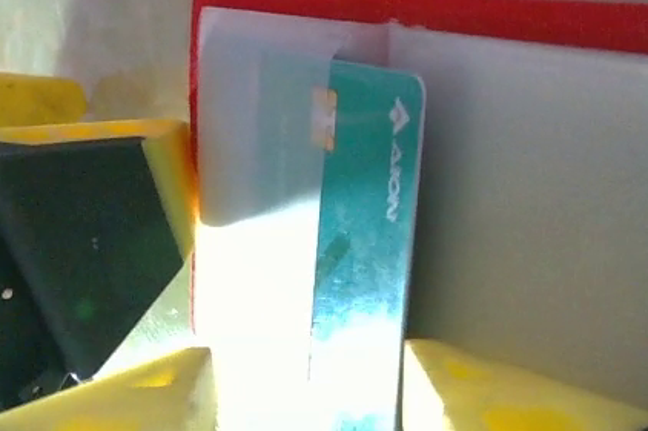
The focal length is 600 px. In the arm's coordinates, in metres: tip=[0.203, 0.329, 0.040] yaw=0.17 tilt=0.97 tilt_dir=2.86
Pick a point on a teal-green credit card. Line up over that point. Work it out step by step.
Teal-green credit card: at (364, 232)
Going straight down, the gripper lands at: (388, 344)
Offset right in the image ~ -0.004 m
Offset up in the image ~ 0.019 m
Image right, in the arm's axes = (cos(yaw), sin(yaw)) = (cos(0.17), sin(0.17)) = (0.986, 0.169)
Image up, in the arm's axes = (-sin(yaw), cos(yaw)) = (-0.169, 0.986)
Move = offset right * image right + offset up * image up = -0.004 * (0.986, 0.169) + 0.019 * (-0.169, 0.986) = (-0.007, 0.018) m
New position = tip + move = (0.203, 0.329) + (-0.007, 0.018) = (0.196, 0.347) m
Distance to move = sqrt((-0.007)**2 + 0.018**2) = 0.019 m
Already lined up (within 0.02 m)? 0.019 < 0.02, so yes
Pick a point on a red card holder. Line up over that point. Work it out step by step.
Red card holder: at (495, 17)
Going straight down, the gripper lands at: (388, 344)
Offset right in the image ~ 0.015 m
Offset up in the image ~ 0.054 m
Image right, in the arm's axes = (cos(yaw), sin(yaw)) = (cos(0.17), sin(0.17)) = (0.986, 0.169)
Image up, in the arm's axes = (-sin(yaw), cos(yaw)) = (-0.169, 0.986)
Move = offset right * image right + offset up * image up = 0.015 * (0.986, 0.169) + 0.054 * (-0.169, 0.986) = (0.006, 0.056) m
New position = tip + move = (0.203, 0.329) + (0.006, 0.056) = (0.209, 0.385) m
Distance to move = sqrt(0.006**2 + 0.056**2) = 0.056 m
Already lined up (within 0.02 m)? 0.056 >= 0.02, so no
